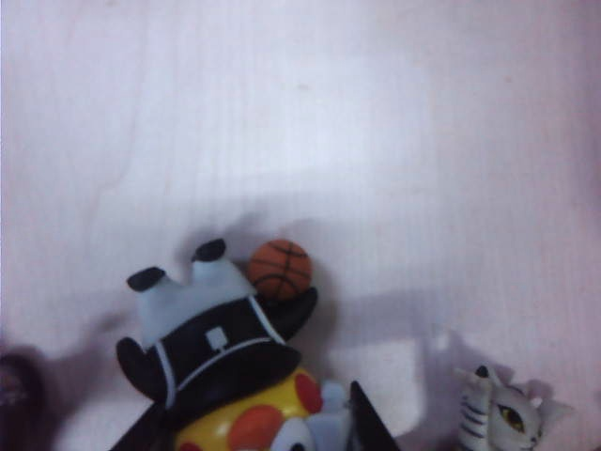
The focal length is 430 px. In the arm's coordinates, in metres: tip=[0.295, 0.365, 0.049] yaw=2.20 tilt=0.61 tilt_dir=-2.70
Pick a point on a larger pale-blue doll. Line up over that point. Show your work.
Larger pale-blue doll: pixel (221, 348)
Going straight down, the gripper lands at: (265, 390)
Error right in the picture: about -0.009 m
Error up in the picture: about 0.013 m
Picture right, in the arm's axes = (cos(yaw), sin(yaw)) = (cos(2.20), sin(2.20)) = (-0.589, 0.808)
Picture up, in the arm's axes = (-sin(yaw), cos(yaw)) = (-0.808, -0.589)
Move = error right * picture right + error up * picture up = -0.009 * (-0.589, 0.808) + 0.013 * (-0.808, -0.589) = (-0.005, -0.015) m
New position = tip + move = (0.295, 0.365) + (-0.005, -0.015) = (0.290, 0.350) m
Length of the move = sqrt((-0.005)^2 + (-0.015)^2) = 0.016 m
Lined up already (within 0.02 m)? 0.016 < 0.02, so yes
